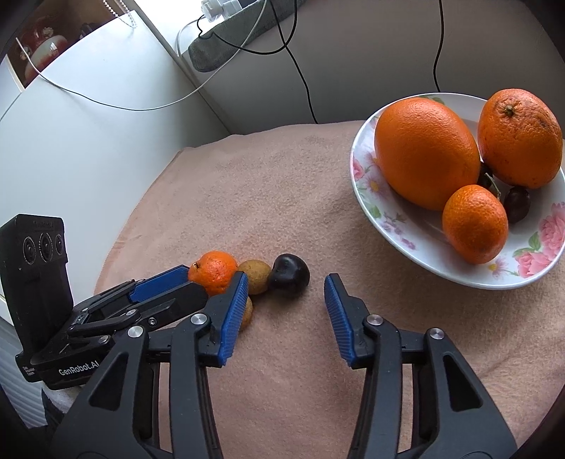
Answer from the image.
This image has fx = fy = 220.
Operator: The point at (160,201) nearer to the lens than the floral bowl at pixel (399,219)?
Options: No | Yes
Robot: No
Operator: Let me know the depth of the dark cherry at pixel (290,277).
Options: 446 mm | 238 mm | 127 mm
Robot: 127 mm
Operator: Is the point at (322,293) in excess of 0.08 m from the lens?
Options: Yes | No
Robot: Yes
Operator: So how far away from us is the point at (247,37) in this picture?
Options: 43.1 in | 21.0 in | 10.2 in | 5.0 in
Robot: 10.2 in
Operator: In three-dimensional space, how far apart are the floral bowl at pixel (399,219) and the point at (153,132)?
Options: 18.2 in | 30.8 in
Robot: 18.2 in
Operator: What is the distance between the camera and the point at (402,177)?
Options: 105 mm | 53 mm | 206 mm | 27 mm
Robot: 105 mm
